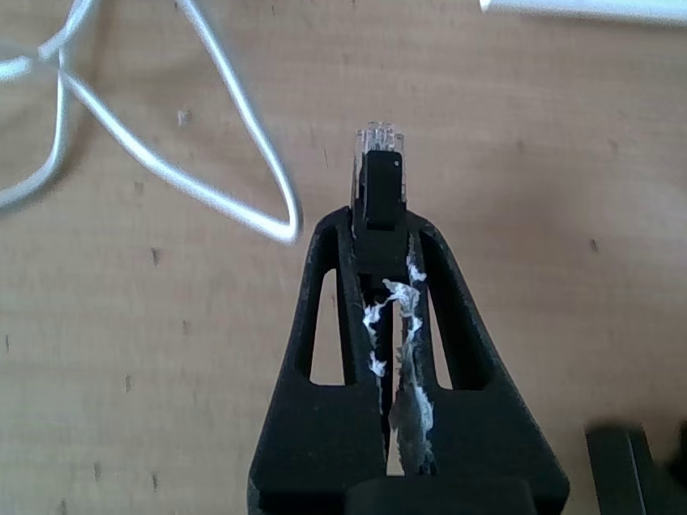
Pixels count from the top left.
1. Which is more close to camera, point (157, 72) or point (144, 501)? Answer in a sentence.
Point (144, 501) is in front.
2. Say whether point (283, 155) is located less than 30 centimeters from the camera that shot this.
yep
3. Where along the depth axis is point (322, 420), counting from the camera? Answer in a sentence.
Its depth is about 7.7 centimeters.
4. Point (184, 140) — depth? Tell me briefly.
Approximately 15.2 centimeters.
